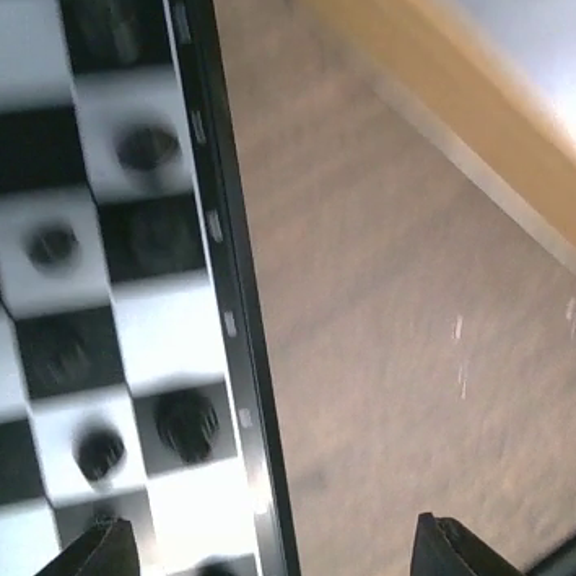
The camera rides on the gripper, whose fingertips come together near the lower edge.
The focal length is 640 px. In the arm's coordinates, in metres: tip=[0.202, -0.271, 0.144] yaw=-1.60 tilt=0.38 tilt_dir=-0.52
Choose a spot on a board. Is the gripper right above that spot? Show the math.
Board: pixel (4, 334)
Where the gripper would land: (209, 395)
Gap right in the picture ≈ -0.064 m
Gap up in the picture ≈ 0.023 m
Picture right, in the arm's axes = (cos(yaw), sin(yaw)) = (cos(-1.60), sin(-1.60)) = (-0.029, -1.000)
Picture up, in the arm's axes = (-sin(yaw), cos(yaw)) = (1.000, -0.029)
Move = gap right × picture right + gap up × picture up = -0.064 × (-0.029, -1.000) + 0.023 × (1.000, -0.029) = (0.025, 0.063) m
New position = tip + move = (0.202, -0.271) + (0.025, 0.063) = (0.227, -0.208) m
Length of the move = √(0.025² + 0.063²) = 0.068 m
Lined up (within 0.02 m)? 0.068 ≥ 0.02, so no
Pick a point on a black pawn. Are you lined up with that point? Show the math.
Black pawn: pixel (186, 415)
Where the gripper would land: (209, 395)
Gap right in the picture ≈ -0.009 m
Gap up in the picture ≈ -0.005 m
Picture right, in the arm's axes = (cos(yaw), sin(yaw)) = (cos(-1.60), sin(-1.60)) = (-0.029, -1.000)
Picture up, in the arm's axes = (-sin(yaw), cos(yaw)) = (1.000, -0.029)
Move = gap right × picture right + gap up × picture up = -0.009 × (-0.029, -1.000) + (-0.005) × (1.000, -0.029) = (-0.005, 0.009) m
New position = tip + move = (0.202, -0.271) + (-0.005, 0.009) = (0.197, -0.262) m
Length of the move = √((-0.005)² + 0.009²) = 0.010 m
Lined up (within 0.02 m)? 0.010 < 0.02, so yes
